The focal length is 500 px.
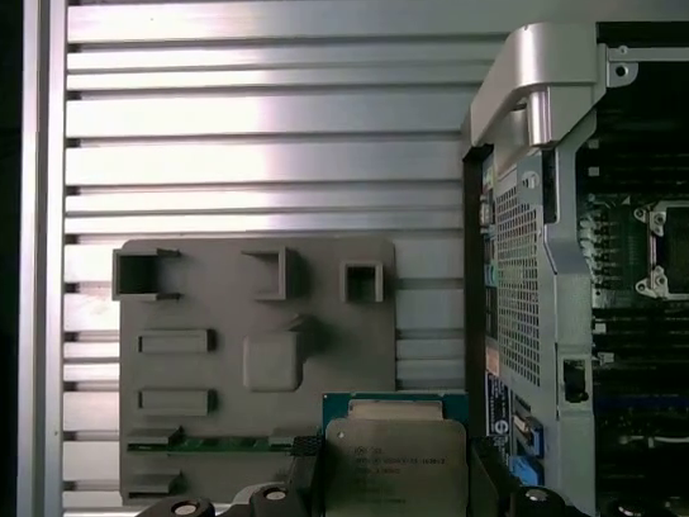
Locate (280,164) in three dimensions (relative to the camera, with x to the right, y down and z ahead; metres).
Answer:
(-0.052, -0.076, 0.411)

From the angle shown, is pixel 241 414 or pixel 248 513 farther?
pixel 241 414

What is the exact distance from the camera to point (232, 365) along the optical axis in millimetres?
399

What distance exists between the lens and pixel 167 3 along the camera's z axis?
1.385 feet

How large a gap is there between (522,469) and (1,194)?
1436 mm

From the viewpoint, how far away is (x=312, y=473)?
127 millimetres

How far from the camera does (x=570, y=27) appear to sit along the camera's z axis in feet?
0.75

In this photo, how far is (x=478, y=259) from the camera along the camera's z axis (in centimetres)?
37.8

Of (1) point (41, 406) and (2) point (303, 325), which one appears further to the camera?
(1) point (41, 406)

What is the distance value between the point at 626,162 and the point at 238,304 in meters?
0.32

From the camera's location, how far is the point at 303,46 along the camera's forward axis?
1.356 ft

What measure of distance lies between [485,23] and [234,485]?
0.42m

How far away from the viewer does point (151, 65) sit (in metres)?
0.42

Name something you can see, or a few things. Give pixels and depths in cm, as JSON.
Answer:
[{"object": "grey fixture", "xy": [255, 355], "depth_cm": 25.8}, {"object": "cpu", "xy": [393, 483], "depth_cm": 14.9}]

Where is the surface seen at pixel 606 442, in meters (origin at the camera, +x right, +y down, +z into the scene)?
(0.168, 0.118, 0.313)

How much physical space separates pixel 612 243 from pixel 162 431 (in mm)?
370

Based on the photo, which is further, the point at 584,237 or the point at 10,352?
the point at 10,352

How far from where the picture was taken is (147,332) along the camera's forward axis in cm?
39.3
